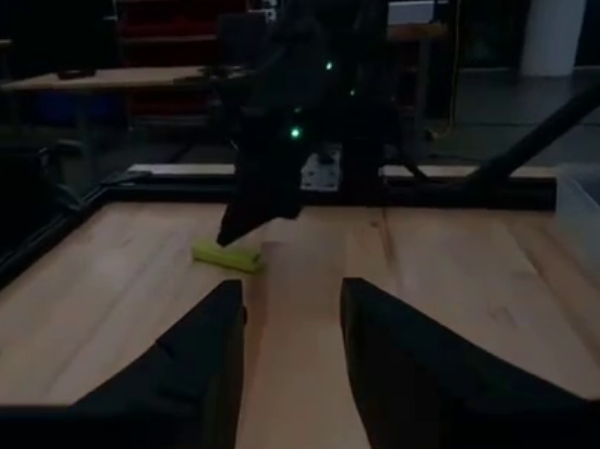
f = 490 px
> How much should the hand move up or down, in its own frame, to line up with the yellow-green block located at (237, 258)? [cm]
down by 15.9 cm
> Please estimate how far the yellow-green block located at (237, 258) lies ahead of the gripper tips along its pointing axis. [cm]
36.4 cm
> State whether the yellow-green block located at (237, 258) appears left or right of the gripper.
left
